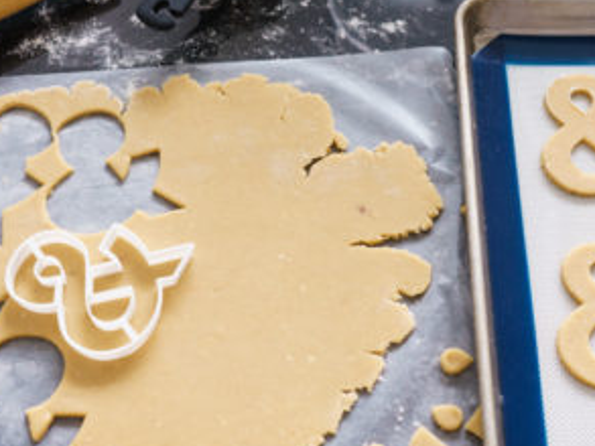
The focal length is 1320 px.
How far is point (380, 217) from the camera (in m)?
0.815
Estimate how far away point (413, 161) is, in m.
0.836
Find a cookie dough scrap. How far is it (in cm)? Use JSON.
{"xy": [200, 337], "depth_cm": 77.9}
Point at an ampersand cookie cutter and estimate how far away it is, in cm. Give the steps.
Position in the image: (96, 286)
Endpoints: (5, 276), (177, 282)
Apparent size = sqrt((177 - 5)^2 + (282 - 276)^2) = 172 px
True size: about 10.4 cm
Depth = focal length * true size / apparent size = 1320 * 10.4 / 172 = 79.8 cm
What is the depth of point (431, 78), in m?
0.876
